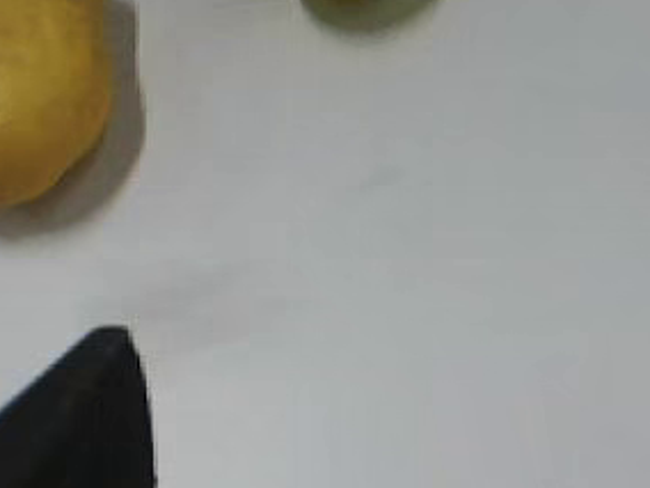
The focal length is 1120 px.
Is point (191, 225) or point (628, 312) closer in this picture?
point (628, 312)

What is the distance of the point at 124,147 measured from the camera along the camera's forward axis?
450 mm

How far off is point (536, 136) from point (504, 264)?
5.8cm

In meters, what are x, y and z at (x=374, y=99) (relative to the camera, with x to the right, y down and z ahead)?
(0.019, -0.057, 0.444)

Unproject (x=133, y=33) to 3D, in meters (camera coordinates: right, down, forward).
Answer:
(-0.081, -0.090, 0.484)

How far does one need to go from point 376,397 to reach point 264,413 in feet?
0.123

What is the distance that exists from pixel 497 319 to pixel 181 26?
197 mm

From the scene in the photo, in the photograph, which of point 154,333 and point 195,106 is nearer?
point 154,333

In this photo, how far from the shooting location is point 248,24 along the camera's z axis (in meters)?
0.477

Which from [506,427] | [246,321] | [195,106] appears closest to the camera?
[506,427]

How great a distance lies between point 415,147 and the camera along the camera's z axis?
427 millimetres

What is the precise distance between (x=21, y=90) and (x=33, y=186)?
0.114ft

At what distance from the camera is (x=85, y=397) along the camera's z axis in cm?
10.1

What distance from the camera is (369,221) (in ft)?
1.353

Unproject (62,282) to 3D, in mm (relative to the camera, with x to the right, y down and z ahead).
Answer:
(-94, 14, 422)

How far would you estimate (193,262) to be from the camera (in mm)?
416

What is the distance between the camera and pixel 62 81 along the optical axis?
0.412 meters

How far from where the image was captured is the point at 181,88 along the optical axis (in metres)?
0.463

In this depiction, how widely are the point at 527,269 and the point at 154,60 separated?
185mm

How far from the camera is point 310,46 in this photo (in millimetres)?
465

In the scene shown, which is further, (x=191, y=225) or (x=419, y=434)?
(x=191, y=225)

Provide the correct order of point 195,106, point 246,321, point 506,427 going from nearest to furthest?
point 506,427
point 246,321
point 195,106
